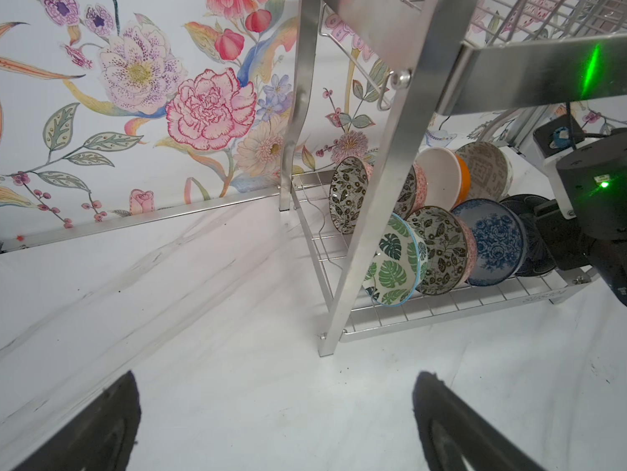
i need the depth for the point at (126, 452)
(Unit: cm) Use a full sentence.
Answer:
From the viewpoint of this photo, the point at (126, 452) is 8.1 cm away.
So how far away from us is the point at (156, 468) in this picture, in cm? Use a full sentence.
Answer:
The point at (156, 468) is at a depth of 29.5 cm.
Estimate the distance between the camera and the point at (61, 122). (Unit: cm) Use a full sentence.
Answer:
The range from the camera to the point at (61, 122) is 37.1 cm.
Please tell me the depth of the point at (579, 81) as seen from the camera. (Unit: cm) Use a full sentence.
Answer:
The point at (579, 81) lies at roughly 15.8 cm from the camera.
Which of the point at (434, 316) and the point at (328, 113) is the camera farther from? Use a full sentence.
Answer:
Between the point at (434, 316) and the point at (328, 113), the one lying at greater depth is the point at (328, 113).
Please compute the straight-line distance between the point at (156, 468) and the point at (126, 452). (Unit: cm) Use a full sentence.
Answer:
The 3D distance between the point at (156, 468) and the point at (126, 452) comes to 30.3 cm.
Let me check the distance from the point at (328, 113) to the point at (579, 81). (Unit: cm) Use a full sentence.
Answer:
The distance from the point at (328, 113) to the point at (579, 81) is 43.8 cm.
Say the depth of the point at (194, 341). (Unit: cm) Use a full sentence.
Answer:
As far as I can tell, the point at (194, 341) is 37.7 cm from the camera.
